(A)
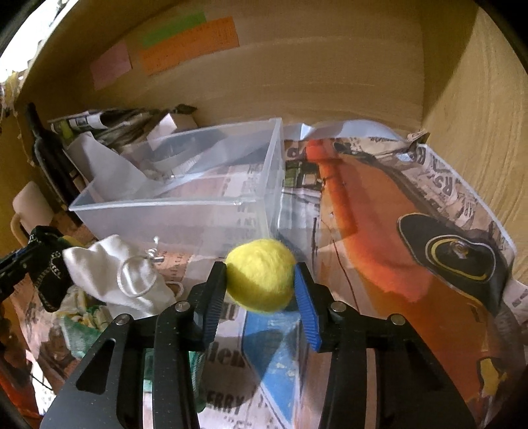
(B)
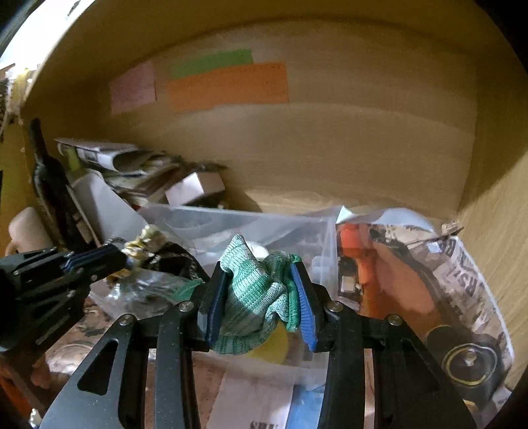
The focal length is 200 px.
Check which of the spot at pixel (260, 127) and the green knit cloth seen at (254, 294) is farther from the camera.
spot at pixel (260, 127)
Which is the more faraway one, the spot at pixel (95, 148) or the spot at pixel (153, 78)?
spot at pixel (153, 78)
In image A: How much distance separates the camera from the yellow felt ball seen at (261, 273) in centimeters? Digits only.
11.3
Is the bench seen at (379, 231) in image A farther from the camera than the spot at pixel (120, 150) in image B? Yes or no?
No.
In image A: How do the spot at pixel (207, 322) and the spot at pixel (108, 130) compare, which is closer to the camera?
spot at pixel (207, 322)
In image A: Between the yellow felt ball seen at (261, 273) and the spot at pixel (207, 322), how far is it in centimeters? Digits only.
4.8
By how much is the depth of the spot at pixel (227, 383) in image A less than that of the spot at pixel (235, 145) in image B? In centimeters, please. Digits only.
20.7
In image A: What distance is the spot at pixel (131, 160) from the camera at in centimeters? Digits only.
30.4
